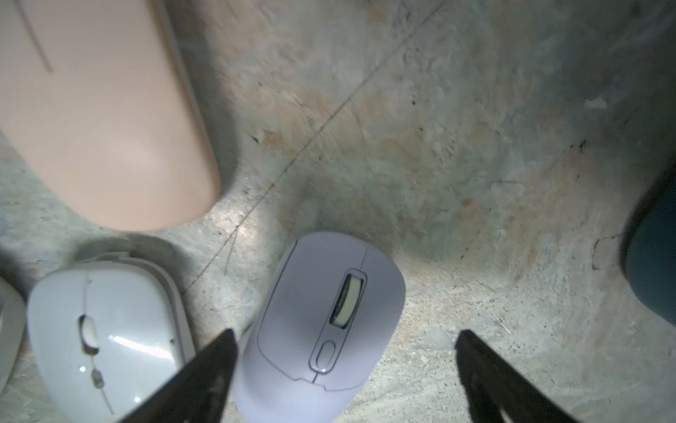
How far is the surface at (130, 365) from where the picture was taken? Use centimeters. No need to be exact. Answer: About 10 cm.
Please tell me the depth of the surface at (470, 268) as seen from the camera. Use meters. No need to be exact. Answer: About 0.13 m.
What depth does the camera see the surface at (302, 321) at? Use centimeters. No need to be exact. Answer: About 9 cm.
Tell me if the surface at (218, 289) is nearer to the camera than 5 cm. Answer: No.
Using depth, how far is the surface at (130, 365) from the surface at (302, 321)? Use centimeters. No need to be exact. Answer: About 8 cm.
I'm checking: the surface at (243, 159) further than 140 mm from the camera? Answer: No.
